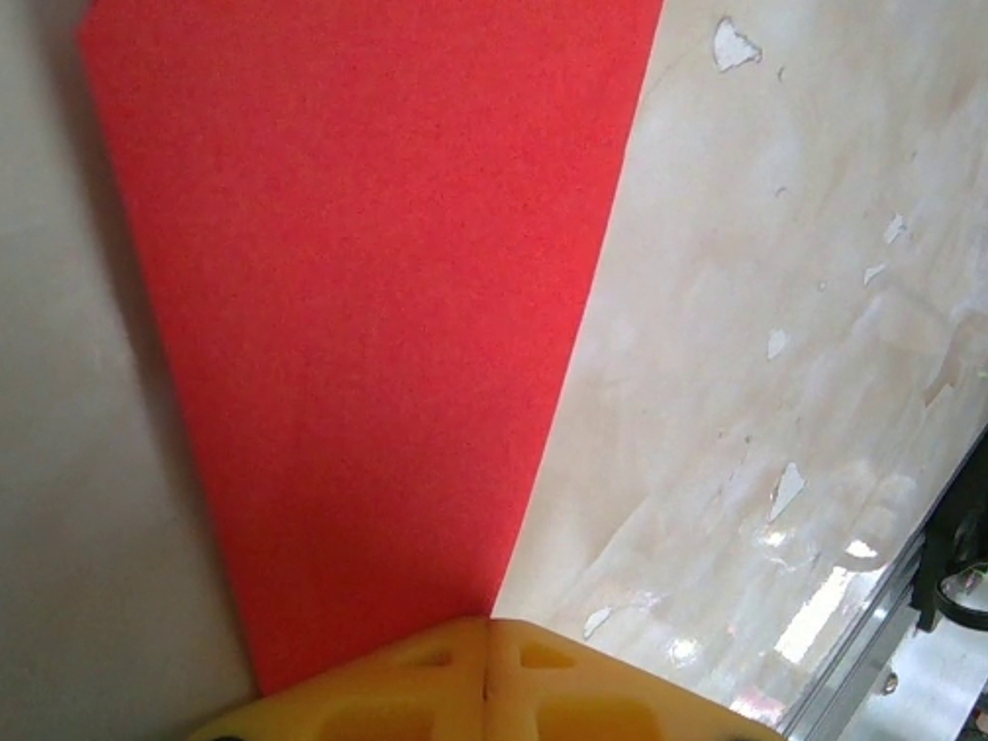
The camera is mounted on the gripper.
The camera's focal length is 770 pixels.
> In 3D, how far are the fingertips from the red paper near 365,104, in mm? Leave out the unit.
67
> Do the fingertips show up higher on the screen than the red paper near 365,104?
no
